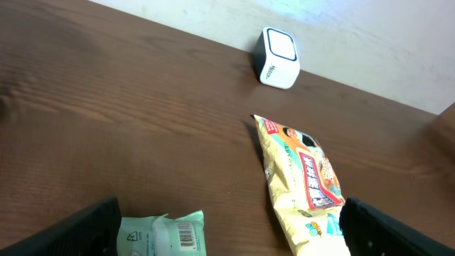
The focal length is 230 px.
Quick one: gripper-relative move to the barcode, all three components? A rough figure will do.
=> 4cm left, then 10cm down, then 8cm forward
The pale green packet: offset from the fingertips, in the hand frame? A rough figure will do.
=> 6cm left, then 9cm down, then 6cm forward
